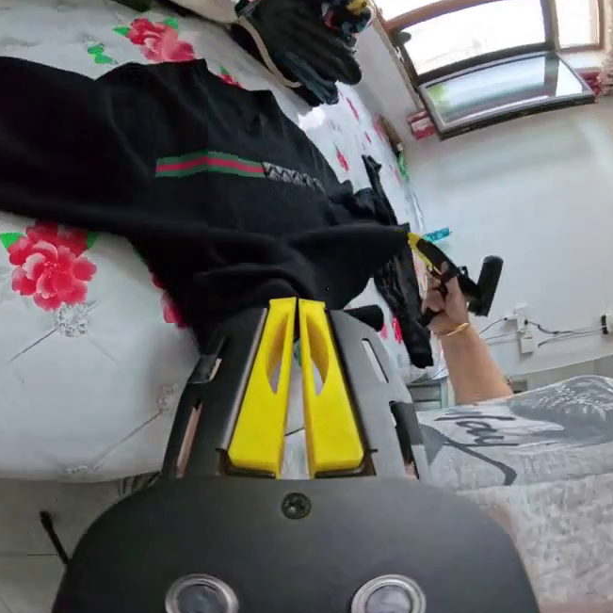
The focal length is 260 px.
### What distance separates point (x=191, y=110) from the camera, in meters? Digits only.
0.268

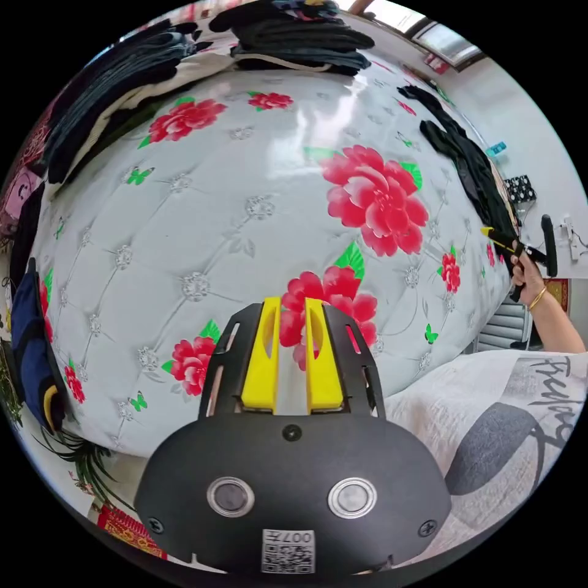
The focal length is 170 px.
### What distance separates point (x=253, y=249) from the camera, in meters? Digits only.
0.181

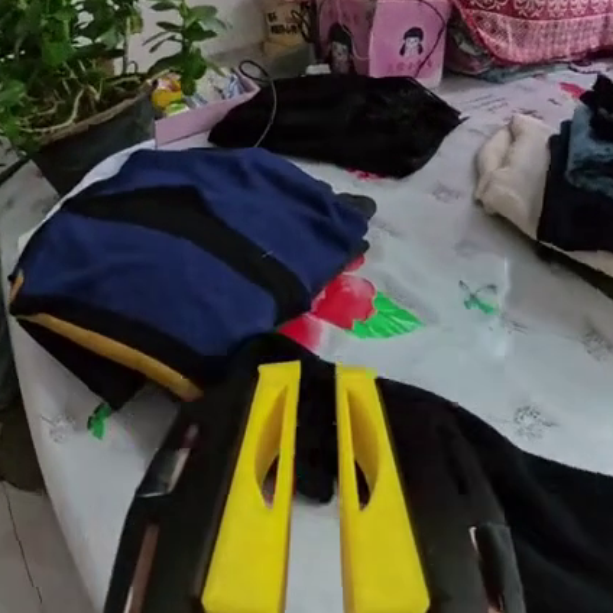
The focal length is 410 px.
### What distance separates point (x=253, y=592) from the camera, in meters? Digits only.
0.057

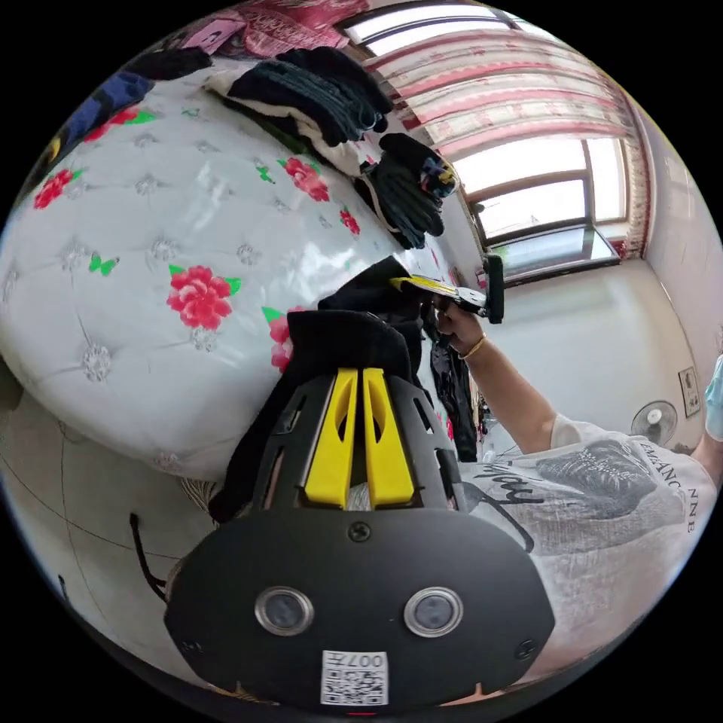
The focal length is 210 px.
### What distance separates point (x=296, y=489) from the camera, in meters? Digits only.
0.061

